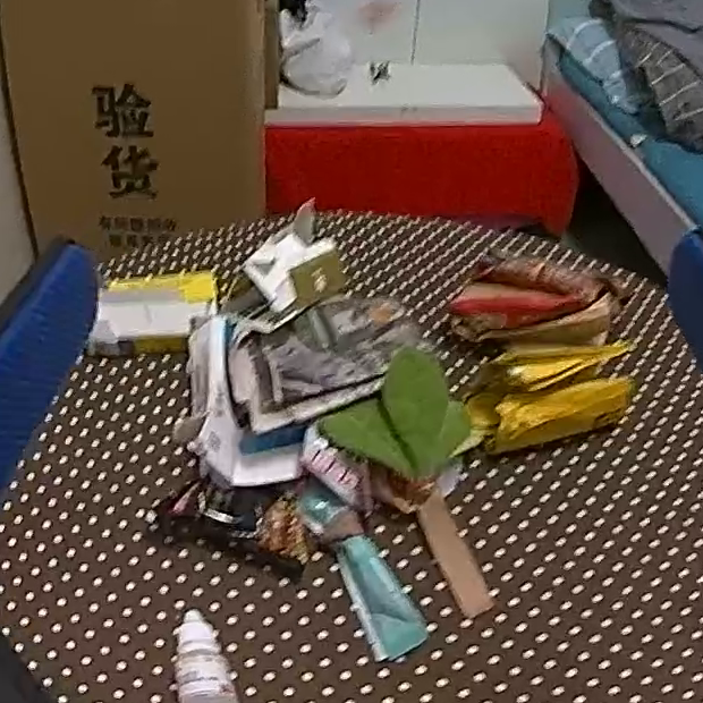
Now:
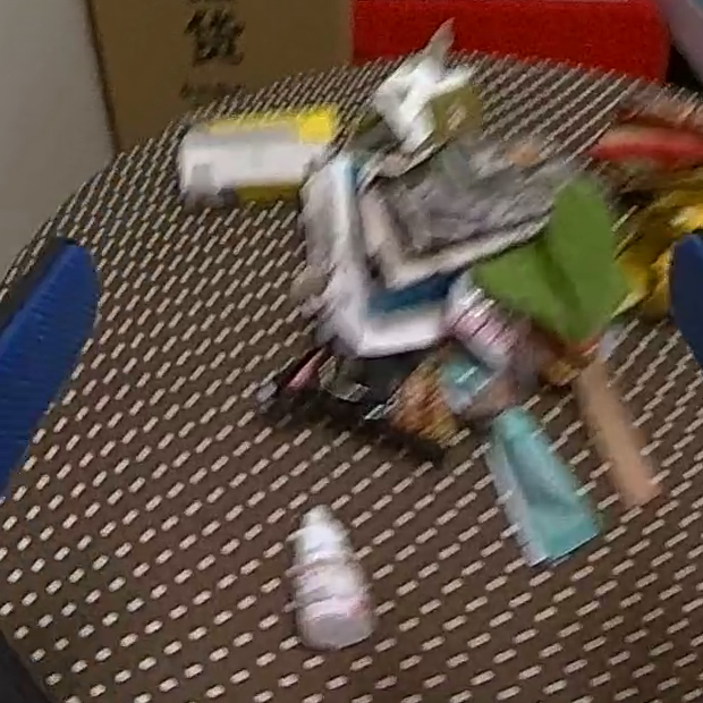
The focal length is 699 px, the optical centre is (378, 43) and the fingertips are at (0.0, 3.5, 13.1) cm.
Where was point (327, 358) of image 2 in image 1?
[203, 489]
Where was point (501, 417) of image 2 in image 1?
[349, 542]
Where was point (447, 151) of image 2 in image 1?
[310, 312]
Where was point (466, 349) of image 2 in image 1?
[321, 483]
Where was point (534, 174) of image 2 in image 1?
[382, 335]
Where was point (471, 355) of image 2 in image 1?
[325, 488]
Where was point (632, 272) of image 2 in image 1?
[476, 415]
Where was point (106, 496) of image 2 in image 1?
[23, 594]
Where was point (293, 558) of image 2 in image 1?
[175, 648]
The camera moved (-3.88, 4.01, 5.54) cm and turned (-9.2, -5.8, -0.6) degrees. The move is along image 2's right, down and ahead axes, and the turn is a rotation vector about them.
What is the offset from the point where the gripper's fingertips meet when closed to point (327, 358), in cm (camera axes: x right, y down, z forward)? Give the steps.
Same point in image 1: (203, 489)
Lens distortion: too large to triangulate
Depth: about 29.2 cm
Right of the camera: about -2.3 cm
Down from the camera: about 14.2 cm
From the fingertips = (right, down, depth) - fingertips = (-2.3, 14.2, 29.2) - (0.0, 3.5, 13.1) = (-2.3, 10.7, 16.1) cm
Between the fingers? no
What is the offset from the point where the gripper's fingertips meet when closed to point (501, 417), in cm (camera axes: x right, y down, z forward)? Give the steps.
Same point in image 1: (349, 542)
Lens distortion: too large to triangulate
Depth: about 26.3 cm
Right of the camera: about 5.2 cm
Down from the camera: about 15.9 cm
From the fingertips = (right, down, depth) - fingertips = (5.2, 15.9, 26.3) - (0.0, 3.5, 13.1) = (5.2, 12.4, 13.2) cm
Between the fingers? no
